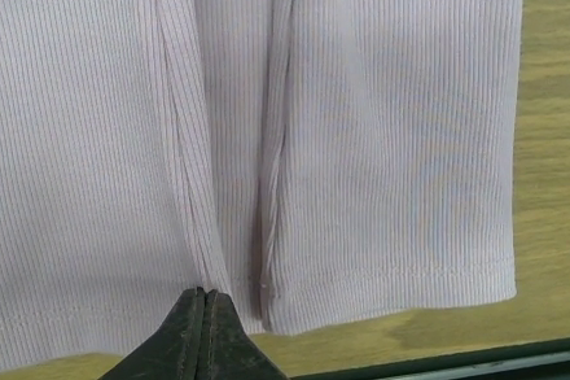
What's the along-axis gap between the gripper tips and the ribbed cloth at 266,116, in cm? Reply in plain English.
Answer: The approach-axis offset between the TCP and the ribbed cloth at 266,116 is 5.6 centimetres.
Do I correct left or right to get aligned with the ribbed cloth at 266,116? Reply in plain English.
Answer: To bring the tool in line with the ribbed cloth at 266,116, nudge it right.
